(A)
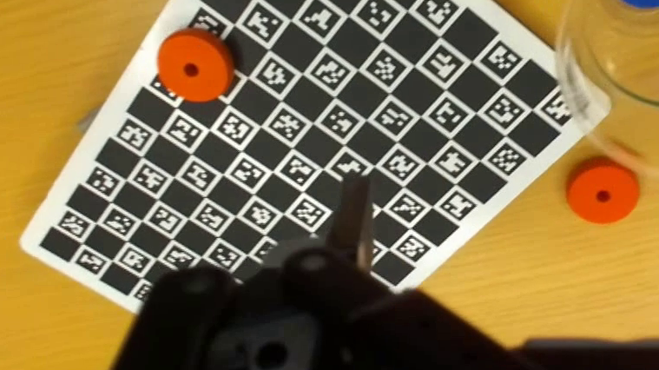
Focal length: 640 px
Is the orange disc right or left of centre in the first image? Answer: Left
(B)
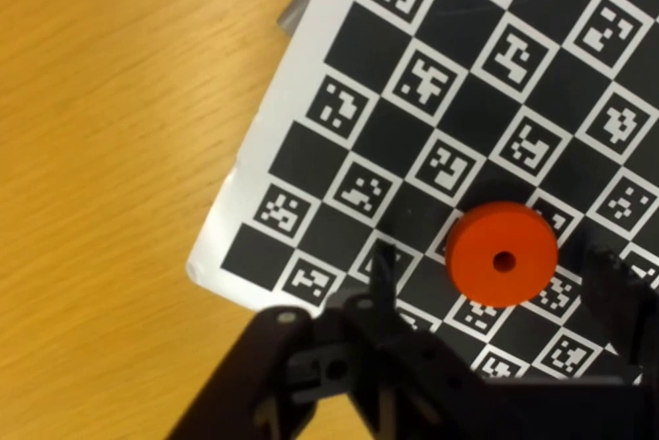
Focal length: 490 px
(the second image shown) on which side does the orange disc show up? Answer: Right
